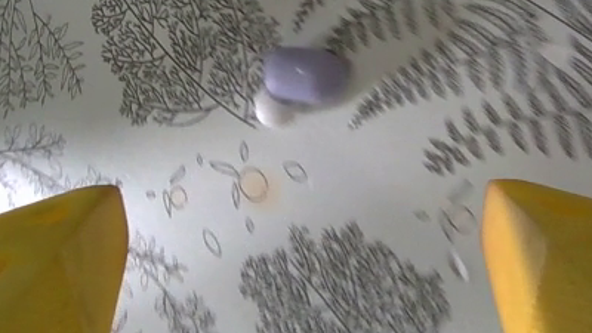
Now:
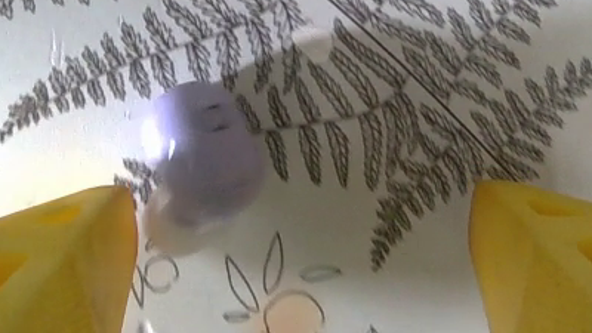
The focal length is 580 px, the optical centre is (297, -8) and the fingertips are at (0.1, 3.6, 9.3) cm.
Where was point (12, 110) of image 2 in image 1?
[360, 108]
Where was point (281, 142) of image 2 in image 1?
[541, 128]
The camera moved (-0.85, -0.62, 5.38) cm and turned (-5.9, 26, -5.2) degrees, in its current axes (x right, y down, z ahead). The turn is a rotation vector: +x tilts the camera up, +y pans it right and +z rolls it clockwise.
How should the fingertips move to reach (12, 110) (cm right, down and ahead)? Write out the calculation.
Match in image 1: (360, 108)
Lens distortion: small
Without the rotation = (360, 108) rotated by (5.9, -26, 5.2) degrees = (81, 44)
Shift in x = 81 - 12 = 69 px
Pixels from centre = 81 - 297 = -216 px
Depth = (focal length * move right - pixels from centre * move ahead) / shift = (580 * (-0.85) - (-216) * 5.38) / 69 = (-493 - (-1162.08)) / 69 = 669.08 / 69 = 9.7 cm
Right of the camera = (x - centre x) * depth / focal length = (12 - 297) * 9.7 / 580 = -4.8 cm
Down from the camera = (y - centre y) * depth / focal length = (110 - (-8)) * 9.7 / 580 = 2.0 cm
From the fingertips = (right, down, depth) - fingertips = (-4.8, 2.0, 9.7) - (0.1, 3.6, 9.3) = (-4.9, -1.6, 0.4) cm
Between the fingers? maybe
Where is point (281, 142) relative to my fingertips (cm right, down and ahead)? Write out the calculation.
Match in image 1: (541, 128)
Lens distortion: small
Without the rotation = (541, 128) rotated by (5.9, -26, 5.2) degrees = (254, 66)
Shift in y = 66 - 142 = -76 px
Pixels from centre = 66 - (-8) = 74 px
Depth = (focal length * move down - pixels from centre * move ahead) / shift = (580 * (-0.62) - 74 * 5.38) / (-76) = (-359.6 - 398.12) / (-76) = -757.72 / (-76) = 10.0 cm
Right of the camera = (x - centre x) * depth / focal length = (281 - 297) * 10.0 / 580 = -0.3 cm
Down from the camera = (y - centre y) * depth / focal length = (142 - (-8)) * 10.0 / 580 = 2.6 cm
From the fingertips = (right, down, depth) - fingertips = (-0.3, 2.6, 10.0) - (0.1, 3.6, 9.3) = (-0.4, -1.0, 0.7) cm
Between the fingers? maybe
